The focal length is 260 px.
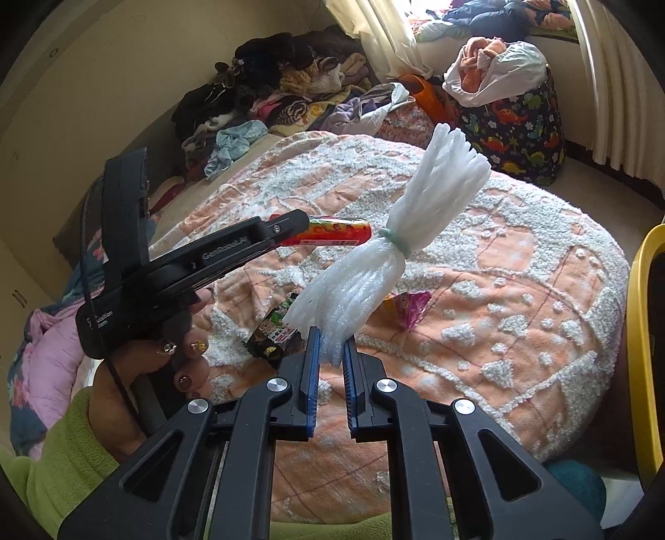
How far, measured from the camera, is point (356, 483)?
0.123 metres

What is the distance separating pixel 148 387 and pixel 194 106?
6.039 feet

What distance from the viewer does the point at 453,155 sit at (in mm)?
103

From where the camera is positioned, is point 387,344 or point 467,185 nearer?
point 467,185

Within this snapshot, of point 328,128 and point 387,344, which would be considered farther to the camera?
point 328,128

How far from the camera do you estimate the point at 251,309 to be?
0.274 m

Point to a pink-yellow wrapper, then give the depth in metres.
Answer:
(410, 308), 0.169 metres

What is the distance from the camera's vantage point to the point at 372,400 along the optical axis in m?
0.075

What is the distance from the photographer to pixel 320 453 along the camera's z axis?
0.145 meters

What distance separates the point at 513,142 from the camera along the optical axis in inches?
28.37

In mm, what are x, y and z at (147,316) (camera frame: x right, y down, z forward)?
(-95, 23, 106)

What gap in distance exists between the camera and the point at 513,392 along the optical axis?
0.400ft

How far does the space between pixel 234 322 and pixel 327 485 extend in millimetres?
203

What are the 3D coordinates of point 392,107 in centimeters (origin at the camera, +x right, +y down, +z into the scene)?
(31.0, -82.4, 105.5)

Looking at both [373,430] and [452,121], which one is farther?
[452,121]

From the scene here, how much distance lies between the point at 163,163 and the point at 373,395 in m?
2.276

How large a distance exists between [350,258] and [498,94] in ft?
3.228

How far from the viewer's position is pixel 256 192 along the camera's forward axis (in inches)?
21.46
